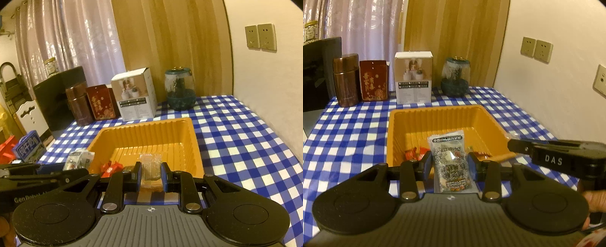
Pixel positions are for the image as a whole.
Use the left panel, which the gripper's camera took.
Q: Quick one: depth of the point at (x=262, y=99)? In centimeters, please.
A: 38.9 cm or so.
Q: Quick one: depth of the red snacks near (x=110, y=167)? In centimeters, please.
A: 32.6 cm or so.
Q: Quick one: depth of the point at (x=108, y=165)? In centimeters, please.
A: 35.2 cm or so.
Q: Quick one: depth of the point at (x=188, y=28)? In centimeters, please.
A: 48.4 cm or so.
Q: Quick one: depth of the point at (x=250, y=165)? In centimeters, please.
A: 26.8 cm or so.
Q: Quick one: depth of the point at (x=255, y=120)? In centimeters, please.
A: 40.6 cm or so.
